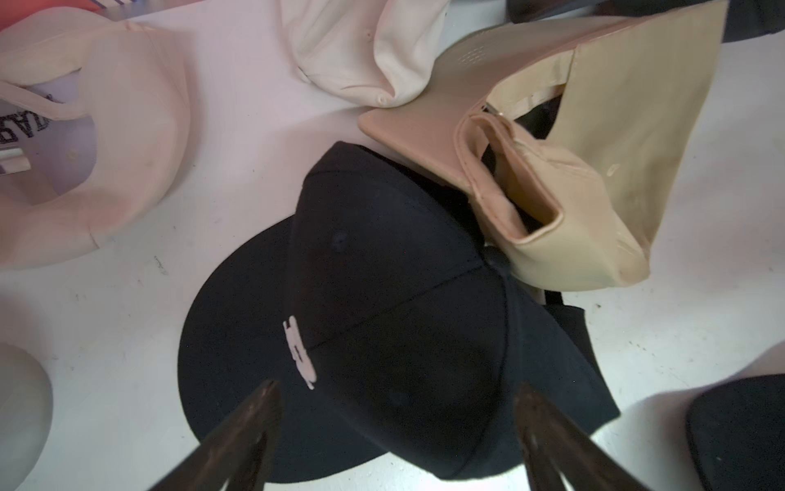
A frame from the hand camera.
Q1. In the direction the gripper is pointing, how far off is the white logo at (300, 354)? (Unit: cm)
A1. 2.4 centimeters

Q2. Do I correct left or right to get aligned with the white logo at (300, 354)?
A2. left

